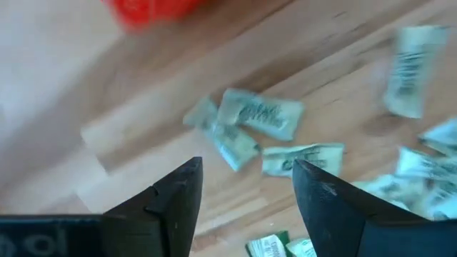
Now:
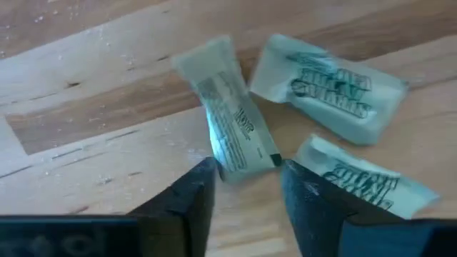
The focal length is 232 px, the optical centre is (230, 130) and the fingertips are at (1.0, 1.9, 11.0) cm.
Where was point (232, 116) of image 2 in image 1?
[221, 133]
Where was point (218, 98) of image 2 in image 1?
[211, 127]
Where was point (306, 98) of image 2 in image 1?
[248, 120]
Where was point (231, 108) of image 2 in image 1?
[219, 130]
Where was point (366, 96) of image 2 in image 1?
[280, 114]
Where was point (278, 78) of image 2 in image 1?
[233, 112]
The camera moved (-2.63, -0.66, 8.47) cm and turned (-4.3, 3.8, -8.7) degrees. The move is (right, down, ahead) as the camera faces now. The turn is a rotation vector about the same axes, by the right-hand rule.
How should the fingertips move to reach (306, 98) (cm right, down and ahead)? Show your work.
In image 1: (248, 120)
Lens distortion: small
With the camera's turn undone = (248, 120) rotated by (4.3, -3.8, 8.7) degrees = (235, 104)
Parallax in x = 235 - 306 = -71 px
Pixels from centre = 235 - 230 = 5 px
Depth = (focal length * move right - pixels from centre * move ahead) / parallax = (232 * (-2.63) - 5 * 8.47) / (-71) = (-610.16 - 42.35) / (-71) = -652.51 / (-71) = 9.2 cm
Right of the camera = (x - centre x) * depth / focal length = (306 - 230) * 9.2 / 232 = 3.0 cm
Down from the camera = (y - centre y) * depth / focal length = (98 - 130) * 9.2 / 232 = -1.3 cm
From the fingertips = (right, down, depth) - fingertips = (3.0, -1.3, 9.2) - (1.0, 1.9, 11.0) = (2.0, -3.2, -1.8) cm
Is that point where the fingertips would close? no
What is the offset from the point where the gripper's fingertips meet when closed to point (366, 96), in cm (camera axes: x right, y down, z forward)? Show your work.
In image 1: (280, 114)
Lens distortion: small
With the camera's turn undone = (280, 114) rotated by (4.3, -3.8, 8.7) degrees = (268, 103)
Parallax in x = 268 - 366 = -98 px
Pixels from centre = 268 - 230 = 38 px
Depth = (focal length * move right - pixels from centre * move ahead) / parallax = (232 * (-2.63) - 38 * 8.47) / (-98) = (-610.16 - 321.86) / (-98) = -932.02 / (-98) = 9.5 cm
Right of the camera = (x - centre x) * depth / focal length = (366 - 230) * 9.5 / 232 = 5.6 cm
Down from the camera = (y - centre y) * depth / focal length = (96 - 130) * 9.5 / 232 = -1.4 cm
From the fingertips = (right, down, depth) - fingertips = (5.6, -1.4, 9.5) - (1.0, 1.9, 11.0) = (4.6, -3.3, -1.5) cm
Is that point where the fingertips would close? no
